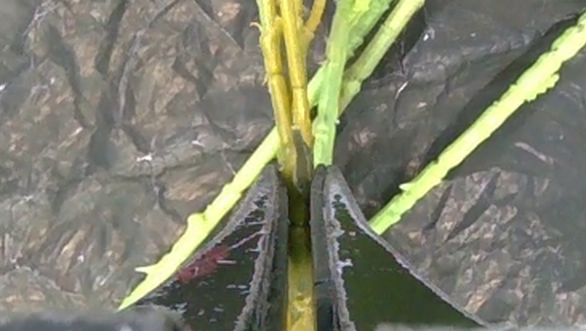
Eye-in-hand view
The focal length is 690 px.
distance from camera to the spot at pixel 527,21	17.4cm
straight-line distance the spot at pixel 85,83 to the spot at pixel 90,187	2.8cm
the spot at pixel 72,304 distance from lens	19.2cm
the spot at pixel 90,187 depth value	18.7cm
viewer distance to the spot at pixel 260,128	18.2cm
